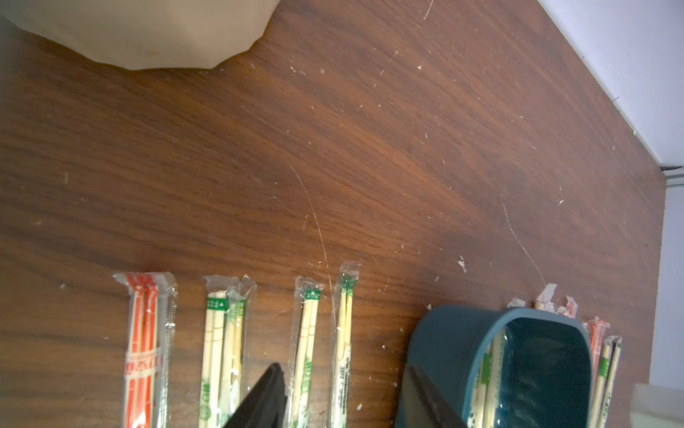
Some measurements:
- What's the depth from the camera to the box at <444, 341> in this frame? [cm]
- 16 cm
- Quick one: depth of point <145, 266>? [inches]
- 5 in
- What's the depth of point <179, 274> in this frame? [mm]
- 129 mm
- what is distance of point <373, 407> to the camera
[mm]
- 182 mm
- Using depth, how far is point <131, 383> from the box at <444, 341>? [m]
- 0.18 m
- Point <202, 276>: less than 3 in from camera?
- no
